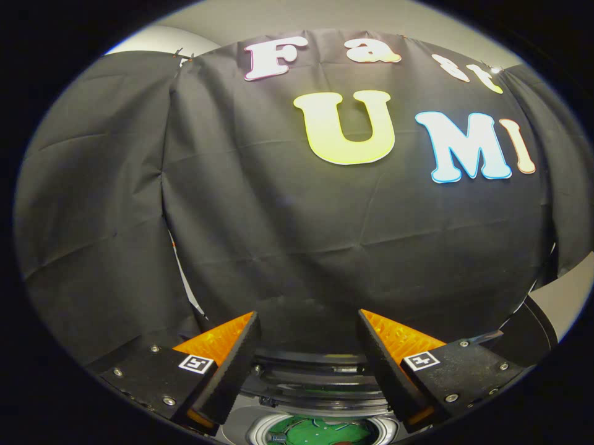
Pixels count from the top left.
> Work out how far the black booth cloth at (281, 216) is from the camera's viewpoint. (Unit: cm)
61.0 cm
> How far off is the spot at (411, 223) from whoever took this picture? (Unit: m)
0.568 m
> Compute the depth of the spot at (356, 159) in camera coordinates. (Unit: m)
0.577 m
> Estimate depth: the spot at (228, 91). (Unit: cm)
56.3 cm
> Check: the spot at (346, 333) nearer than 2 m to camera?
yes
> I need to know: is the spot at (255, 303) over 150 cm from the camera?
no
